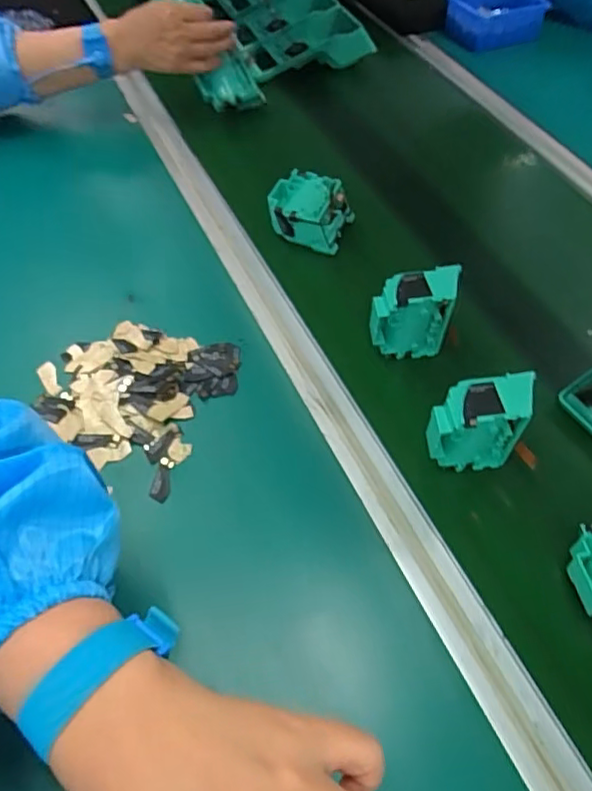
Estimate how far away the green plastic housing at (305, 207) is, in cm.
61.6
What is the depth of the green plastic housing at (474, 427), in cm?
44.7
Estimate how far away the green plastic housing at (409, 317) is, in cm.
51.8
